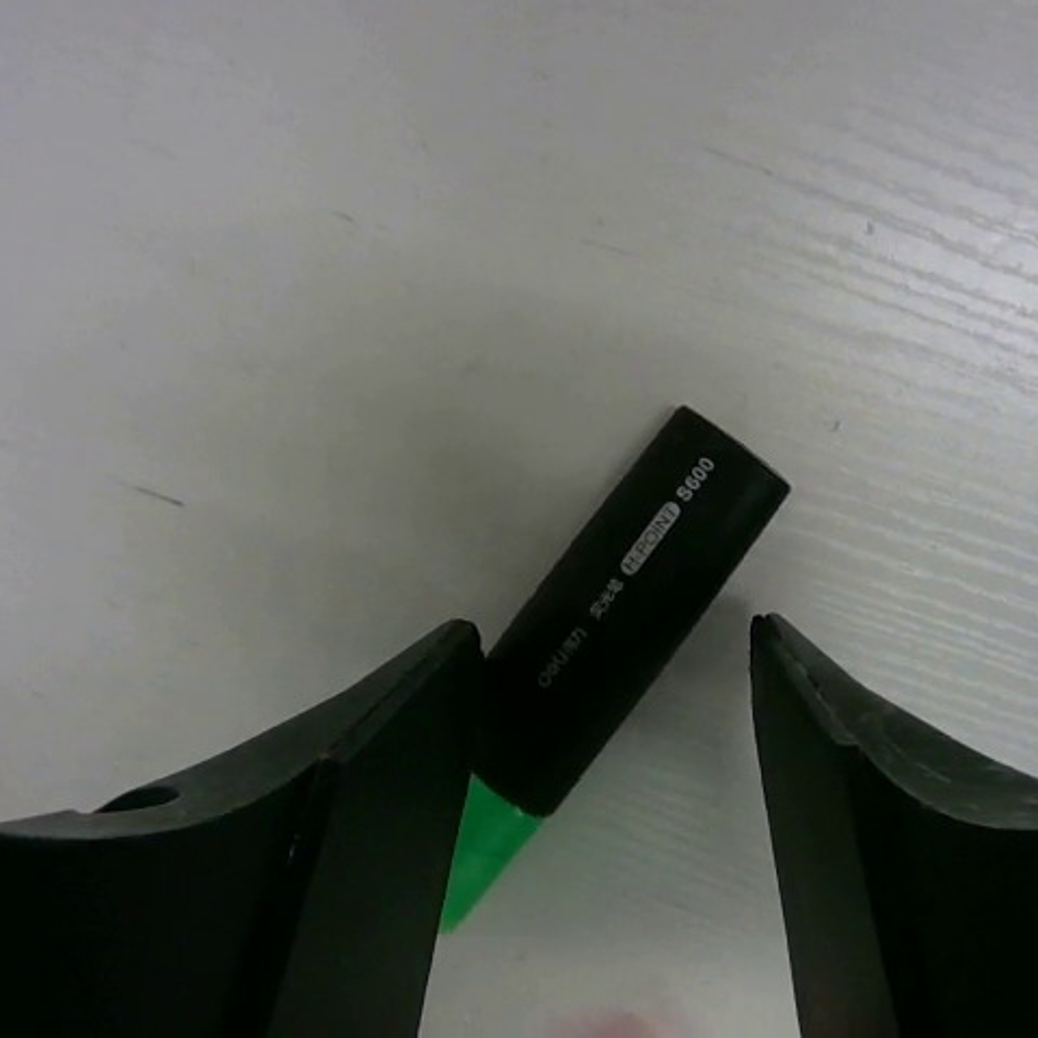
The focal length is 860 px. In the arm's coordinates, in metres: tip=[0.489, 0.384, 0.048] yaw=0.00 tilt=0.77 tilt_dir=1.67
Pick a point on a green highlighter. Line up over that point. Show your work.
Green highlighter: pixel (636, 578)
Going straight down, the gripper lands at: (614, 635)
Offset right in the image ≈ 0.004 m
Offset up in the image ≈ 0.011 m
Image right, in the arm's axes = (cos(yaw), sin(yaw)) = (cos(0.00), sin(0.00)) = (1.000, 0.000)
Image up, in the arm's axes = (-sin(yaw), cos(yaw)) = (0.000, 1.000)
Move = offset right × image right + offset up × image up = 0.004 × (1.000, 0.000) + 0.011 × (0.000, 1.000) = (0.004, 0.011) m
New position = tip + move = (0.489, 0.384) + (0.004, 0.011) = (0.493, 0.395) m
Length of the move = √(0.004² + 0.011²) = 0.012 m
Lined up before the move (within 0.02 m)? 0.012 < 0.02, so yes
